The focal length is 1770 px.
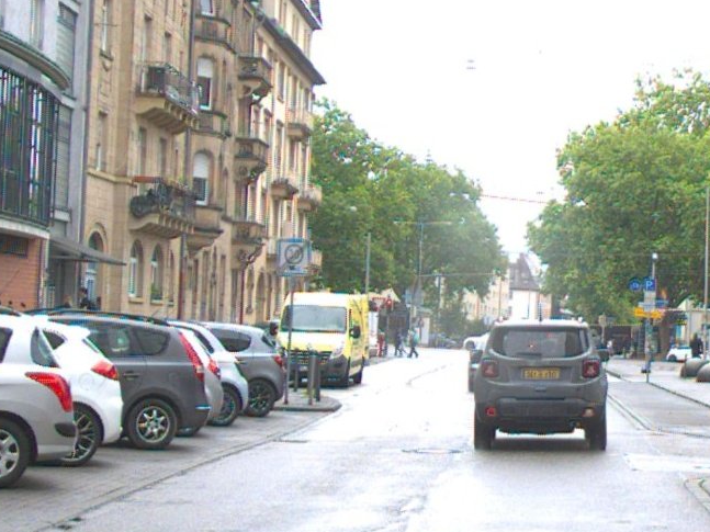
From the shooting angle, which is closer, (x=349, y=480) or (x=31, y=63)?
(x=349, y=480)

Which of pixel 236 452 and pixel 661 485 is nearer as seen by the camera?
pixel 661 485

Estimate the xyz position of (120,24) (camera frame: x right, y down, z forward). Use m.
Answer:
(-7.60, -7.52, 59.48)

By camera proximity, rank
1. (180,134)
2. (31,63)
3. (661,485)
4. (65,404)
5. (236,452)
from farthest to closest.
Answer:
1. (180,134)
2. (31,63)
3. (236,452)
4. (661,485)
5. (65,404)

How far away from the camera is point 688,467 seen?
20522mm

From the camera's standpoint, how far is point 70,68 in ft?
180

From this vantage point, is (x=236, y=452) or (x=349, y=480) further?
(x=236, y=452)

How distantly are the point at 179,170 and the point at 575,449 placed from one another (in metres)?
47.9

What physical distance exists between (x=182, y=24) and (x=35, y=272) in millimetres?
20930

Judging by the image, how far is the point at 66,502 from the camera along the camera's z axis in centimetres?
1548

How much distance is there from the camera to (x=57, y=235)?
5423 centimetres

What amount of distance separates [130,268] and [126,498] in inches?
1738

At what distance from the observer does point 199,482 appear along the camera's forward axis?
18049 millimetres

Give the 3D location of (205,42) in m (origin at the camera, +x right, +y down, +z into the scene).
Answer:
(-5.86, -8.46, 71.78)

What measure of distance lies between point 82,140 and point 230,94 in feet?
85.4

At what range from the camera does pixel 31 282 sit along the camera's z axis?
50.4 m

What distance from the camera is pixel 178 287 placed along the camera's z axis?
70475mm

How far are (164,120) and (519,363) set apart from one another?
41.5 meters

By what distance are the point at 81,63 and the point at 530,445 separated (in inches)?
1331

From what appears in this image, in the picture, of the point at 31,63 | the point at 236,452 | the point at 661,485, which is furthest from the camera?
the point at 31,63

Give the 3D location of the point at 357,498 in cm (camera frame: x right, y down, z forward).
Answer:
(2, 204, 1635)

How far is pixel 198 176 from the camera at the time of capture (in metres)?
71.8

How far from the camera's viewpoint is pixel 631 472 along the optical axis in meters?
19.8
